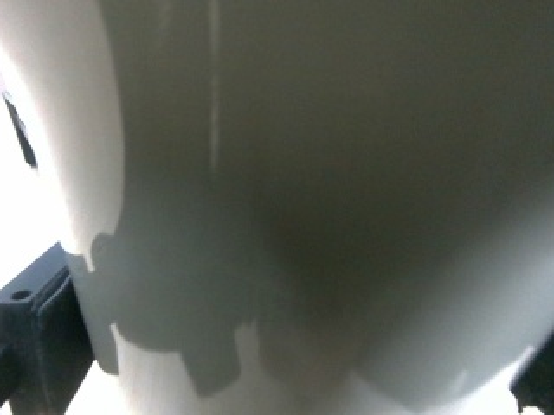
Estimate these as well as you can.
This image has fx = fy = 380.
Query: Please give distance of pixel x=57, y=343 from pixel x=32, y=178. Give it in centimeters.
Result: 26.0 centimeters
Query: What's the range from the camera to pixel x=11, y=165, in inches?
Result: 11.4 inches
